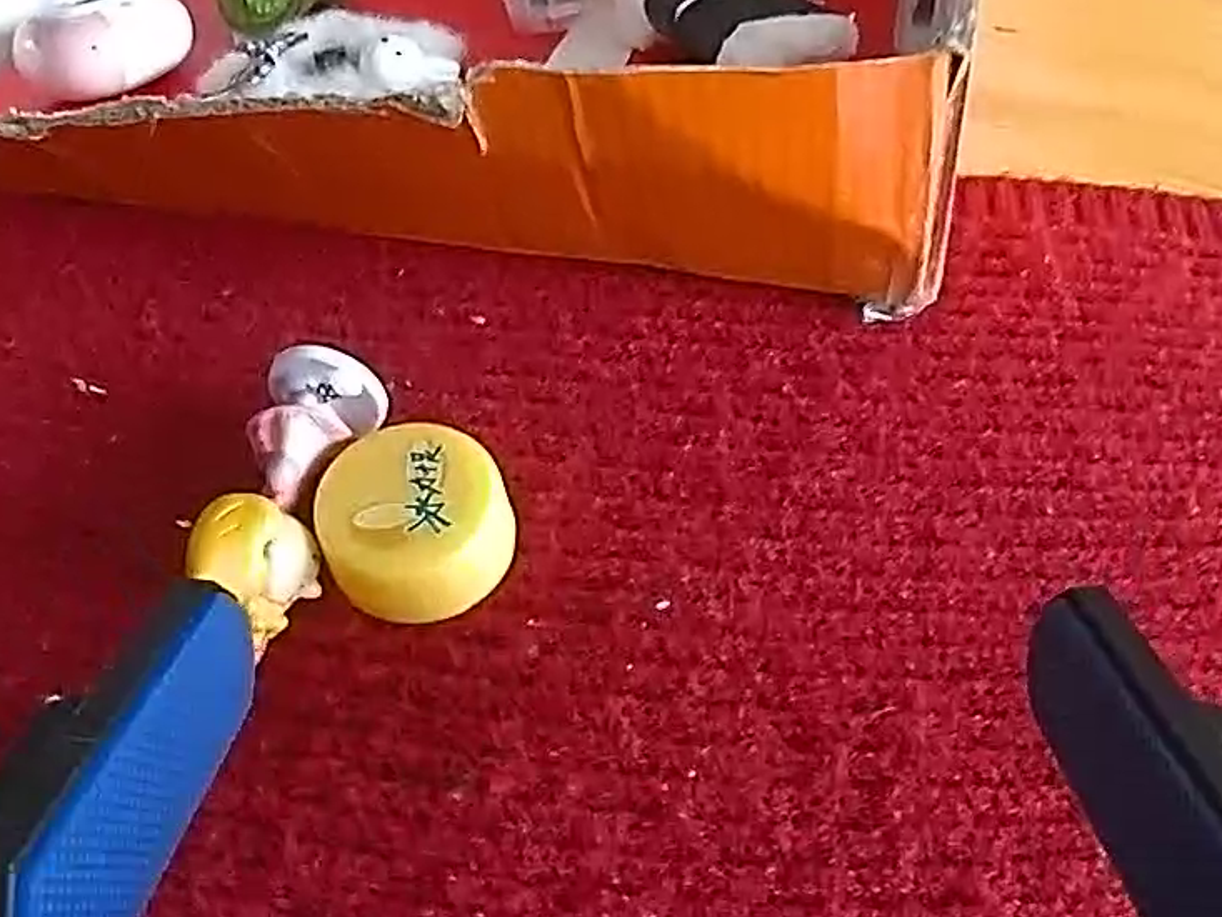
Question: Hey, can you tell me if the yellow round token located at 414,514 is wider than 0.5 inches? Return JSON.
Answer: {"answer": true}

Question: Horizontal centring check: should the yellow round token located at 414,514 move left or right, with the camera held still? Return JSON.
Answer: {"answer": "right"}

